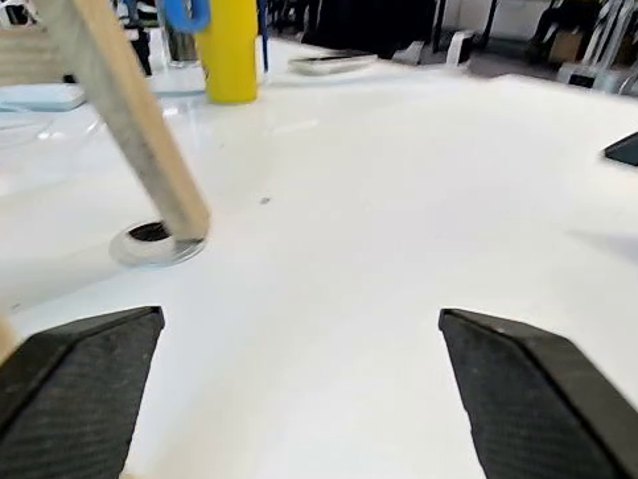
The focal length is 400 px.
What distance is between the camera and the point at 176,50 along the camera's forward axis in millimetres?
723

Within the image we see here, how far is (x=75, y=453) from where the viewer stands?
58 millimetres

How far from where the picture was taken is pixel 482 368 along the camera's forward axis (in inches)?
3.08

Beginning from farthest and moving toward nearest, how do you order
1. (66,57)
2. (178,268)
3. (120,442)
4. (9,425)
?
1. (178,268)
2. (66,57)
3. (120,442)
4. (9,425)

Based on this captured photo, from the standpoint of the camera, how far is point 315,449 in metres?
0.127

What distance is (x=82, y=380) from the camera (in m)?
0.062

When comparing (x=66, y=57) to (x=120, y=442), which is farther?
(x=66, y=57)

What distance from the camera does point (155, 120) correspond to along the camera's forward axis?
0.698 ft

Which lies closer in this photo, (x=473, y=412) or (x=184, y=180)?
(x=473, y=412)

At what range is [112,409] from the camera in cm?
7.1

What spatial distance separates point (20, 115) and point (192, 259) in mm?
409

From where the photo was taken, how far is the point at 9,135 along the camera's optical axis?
0.424 meters

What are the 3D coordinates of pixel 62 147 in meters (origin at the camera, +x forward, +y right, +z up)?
(0.394, -0.251, 0.090)

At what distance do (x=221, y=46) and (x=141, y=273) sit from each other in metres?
0.376

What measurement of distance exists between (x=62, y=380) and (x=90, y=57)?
16.4 centimetres

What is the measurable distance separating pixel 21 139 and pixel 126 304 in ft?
1.071

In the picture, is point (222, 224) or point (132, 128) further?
point (222, 224)

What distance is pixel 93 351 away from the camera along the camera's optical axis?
0.066 meters

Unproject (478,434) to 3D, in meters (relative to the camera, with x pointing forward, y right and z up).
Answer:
(0.079, 0.033, -0.040)

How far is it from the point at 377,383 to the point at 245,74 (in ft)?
1.561

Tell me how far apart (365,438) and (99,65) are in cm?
18.6

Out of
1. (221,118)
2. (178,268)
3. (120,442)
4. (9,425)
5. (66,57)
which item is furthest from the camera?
(221,118)

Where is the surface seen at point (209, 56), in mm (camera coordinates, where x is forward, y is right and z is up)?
(513, -134, 221)
